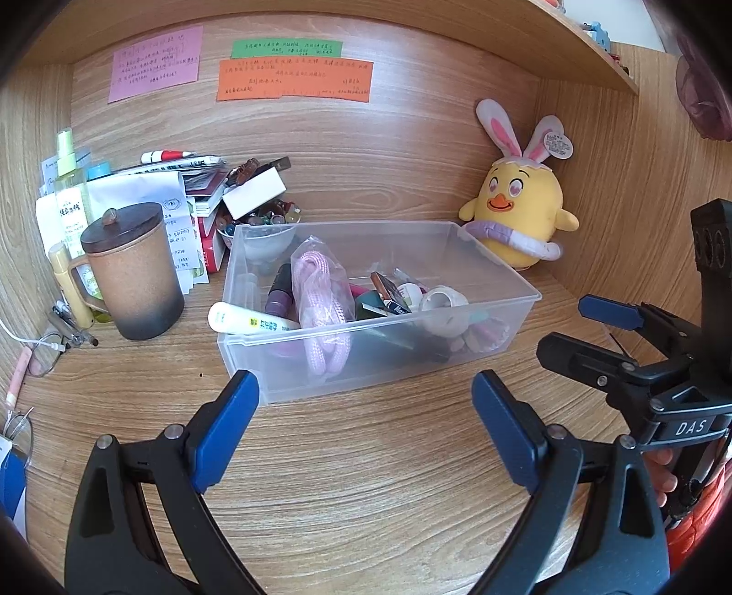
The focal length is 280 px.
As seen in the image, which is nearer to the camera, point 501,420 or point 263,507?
point 501,420

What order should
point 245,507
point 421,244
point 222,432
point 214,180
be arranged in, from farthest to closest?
point 421,244
point 214,180
point 245,507
point 222,432

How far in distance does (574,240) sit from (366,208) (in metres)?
0.352

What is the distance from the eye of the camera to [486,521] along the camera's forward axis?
0.128 metres

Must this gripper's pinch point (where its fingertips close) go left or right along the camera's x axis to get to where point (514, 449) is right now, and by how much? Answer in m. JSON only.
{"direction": "right", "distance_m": 0.046}

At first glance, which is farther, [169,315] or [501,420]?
[169,315]

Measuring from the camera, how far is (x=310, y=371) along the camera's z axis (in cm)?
17.7

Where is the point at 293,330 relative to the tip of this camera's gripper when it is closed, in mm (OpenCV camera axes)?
(-40, -15, 23)

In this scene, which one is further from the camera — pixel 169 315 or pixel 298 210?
pixel 298 210

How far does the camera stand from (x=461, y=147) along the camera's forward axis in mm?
405

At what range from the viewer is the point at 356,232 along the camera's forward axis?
0.302 m

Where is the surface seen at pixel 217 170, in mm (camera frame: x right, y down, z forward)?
(-172, -145, 271)

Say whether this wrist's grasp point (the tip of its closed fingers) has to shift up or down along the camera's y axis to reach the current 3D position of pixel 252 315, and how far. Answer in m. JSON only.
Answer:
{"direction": "up", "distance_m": 0.023}

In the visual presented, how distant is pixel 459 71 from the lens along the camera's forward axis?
0.318m

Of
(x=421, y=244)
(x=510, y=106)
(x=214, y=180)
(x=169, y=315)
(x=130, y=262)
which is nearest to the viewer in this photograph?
(x=130, y=262)

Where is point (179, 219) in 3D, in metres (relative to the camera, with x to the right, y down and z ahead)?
(-0.199, -0.082, 0.244)

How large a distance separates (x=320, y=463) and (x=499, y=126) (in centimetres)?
49.7

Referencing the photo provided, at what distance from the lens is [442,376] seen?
0.235 meters

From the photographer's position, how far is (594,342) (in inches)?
11.26

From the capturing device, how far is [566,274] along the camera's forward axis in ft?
1.280

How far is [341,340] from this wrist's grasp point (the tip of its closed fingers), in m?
0.040

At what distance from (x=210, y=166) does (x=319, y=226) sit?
13.8 centimetres

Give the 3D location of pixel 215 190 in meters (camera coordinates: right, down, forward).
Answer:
(-0.164, -0.115, 0.260)

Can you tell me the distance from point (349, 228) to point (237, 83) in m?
0.257

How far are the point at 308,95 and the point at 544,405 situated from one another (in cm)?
45.3

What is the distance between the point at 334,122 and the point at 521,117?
0.344 m

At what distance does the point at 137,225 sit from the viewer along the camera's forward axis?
166 mm
